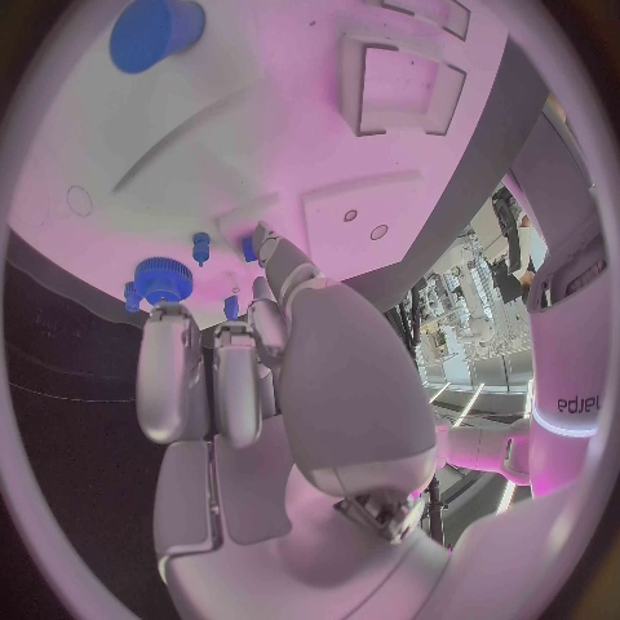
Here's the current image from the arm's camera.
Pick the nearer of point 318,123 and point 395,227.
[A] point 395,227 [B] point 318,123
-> B
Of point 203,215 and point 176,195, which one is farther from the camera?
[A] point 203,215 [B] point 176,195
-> A
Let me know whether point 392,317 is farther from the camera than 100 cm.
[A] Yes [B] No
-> B
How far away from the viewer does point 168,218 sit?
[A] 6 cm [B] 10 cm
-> B
